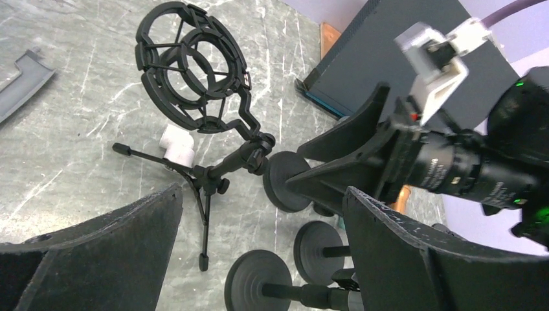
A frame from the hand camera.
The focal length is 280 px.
(1) Which one is closer to the lens, the spot at pixel [310, 52] or the spot at pixel [346, 43], in this image?
Solution: spot at pixel [346, 43]
(2) Find the distance between the spot at pixel [338, 129] and the camera. I need it in inches. Leave out the unit.
Solution: 11.9
(3) Report the depth value at the spot at pixel [191, 173]. I need it in inches. Leave out the unit.
Solution: 14.1
(4) Give me the depth of the spot at pixel [241, 280]. I need it in inches. Leave out the unit.
Solution: 15.2
(5) depth of the spot at pixel [408, 205]
I need it in inches. Leave out the unit.
Solution: 28.0
(6) How far does the spot at pixel [285, 142] lie from the point of view of this shot? I need it in inches. Leave out the unit.
Solution: 20.9
(7) how far the spot at pixel [241, 280] from the spot at pixel [346, 43]
I need it in inches. Leave out the unit.
Solution: 17.5
